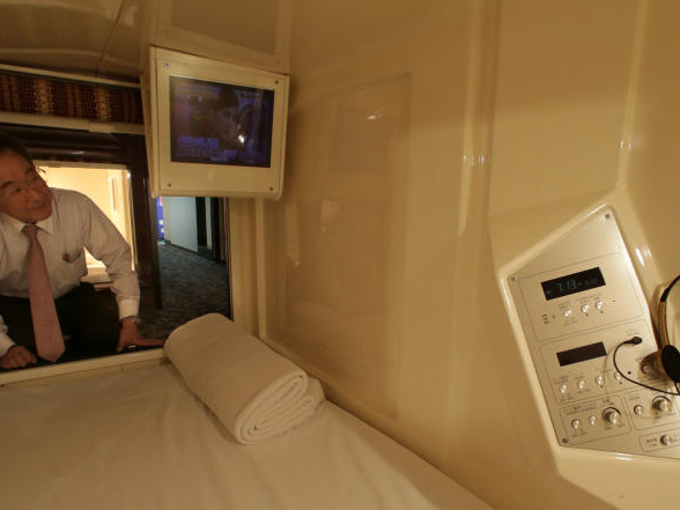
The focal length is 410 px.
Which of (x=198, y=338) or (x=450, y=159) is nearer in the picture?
(x=450, y=159)

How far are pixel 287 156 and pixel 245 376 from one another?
36.5 inches

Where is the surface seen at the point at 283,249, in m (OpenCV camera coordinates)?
(-0.25, -0.01, 1.85)

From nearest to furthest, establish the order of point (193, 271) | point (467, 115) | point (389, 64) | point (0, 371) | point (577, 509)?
point (577, 509), point (467, 115), point (389, 64), point (0, 371), point (193, 271)

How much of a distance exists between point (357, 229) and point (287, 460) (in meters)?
0.74

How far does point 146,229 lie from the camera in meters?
1.86

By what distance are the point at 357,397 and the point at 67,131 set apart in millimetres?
1547

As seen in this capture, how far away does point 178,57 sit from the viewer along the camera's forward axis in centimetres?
138

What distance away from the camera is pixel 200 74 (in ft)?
4.69

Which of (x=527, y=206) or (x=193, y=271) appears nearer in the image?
(x=527, y=206)

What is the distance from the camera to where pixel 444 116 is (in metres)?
1.05

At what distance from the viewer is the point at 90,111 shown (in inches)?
65.8

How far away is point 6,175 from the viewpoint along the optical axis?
5.23 feet

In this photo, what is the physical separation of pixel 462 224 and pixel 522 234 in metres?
0.18

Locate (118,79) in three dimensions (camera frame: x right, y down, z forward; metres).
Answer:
(-0.91, -0.71, 1.78)

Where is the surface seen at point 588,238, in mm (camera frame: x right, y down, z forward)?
(466, -25, 761)

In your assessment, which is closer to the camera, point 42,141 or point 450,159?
point 450,159

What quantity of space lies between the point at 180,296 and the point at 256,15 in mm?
1300

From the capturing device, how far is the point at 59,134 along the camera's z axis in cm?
169

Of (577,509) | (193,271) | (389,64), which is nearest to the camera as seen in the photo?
(577,509)

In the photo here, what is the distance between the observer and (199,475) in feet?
3.38

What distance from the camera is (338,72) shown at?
1429 millimetres

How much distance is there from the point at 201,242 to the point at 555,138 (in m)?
1.68
